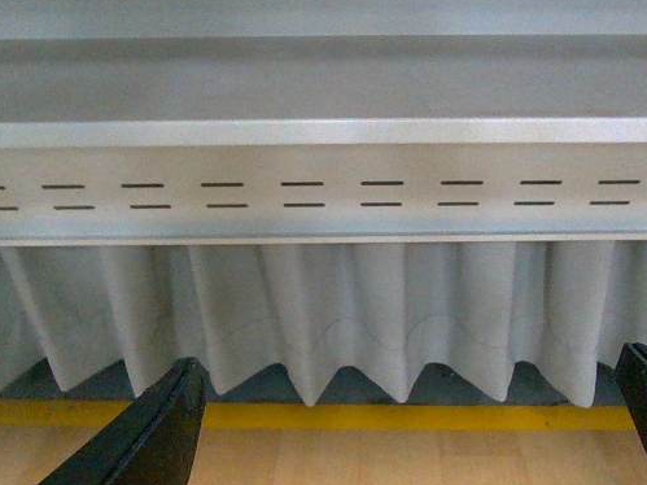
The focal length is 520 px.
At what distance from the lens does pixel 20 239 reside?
74.1 cm

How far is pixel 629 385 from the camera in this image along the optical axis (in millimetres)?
94

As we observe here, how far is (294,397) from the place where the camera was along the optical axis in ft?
2.512

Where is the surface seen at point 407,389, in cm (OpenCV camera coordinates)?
(12.2, 21.2, 73.7)

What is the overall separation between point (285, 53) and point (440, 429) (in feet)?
1.863

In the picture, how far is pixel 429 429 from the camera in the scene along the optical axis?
757mm

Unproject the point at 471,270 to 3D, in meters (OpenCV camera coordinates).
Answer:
(0.216, 0.041, 0.744)

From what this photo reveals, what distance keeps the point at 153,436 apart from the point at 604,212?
70.0cm

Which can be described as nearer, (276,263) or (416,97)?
(416,97)

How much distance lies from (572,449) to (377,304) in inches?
13.72

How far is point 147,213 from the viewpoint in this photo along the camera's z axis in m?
0.697

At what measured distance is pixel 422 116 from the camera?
46.1 cm

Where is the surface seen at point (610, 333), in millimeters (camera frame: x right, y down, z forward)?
(383, 122, 669)

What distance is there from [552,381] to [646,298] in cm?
17.0

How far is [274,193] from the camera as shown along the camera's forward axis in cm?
66.2

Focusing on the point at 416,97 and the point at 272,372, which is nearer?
the point at 416,97

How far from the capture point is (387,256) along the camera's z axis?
2.455ft

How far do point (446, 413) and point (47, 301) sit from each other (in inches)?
23.44

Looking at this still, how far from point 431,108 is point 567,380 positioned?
0.460 meters

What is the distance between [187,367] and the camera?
9.7cm

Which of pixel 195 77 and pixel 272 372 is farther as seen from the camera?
pixel 272 372
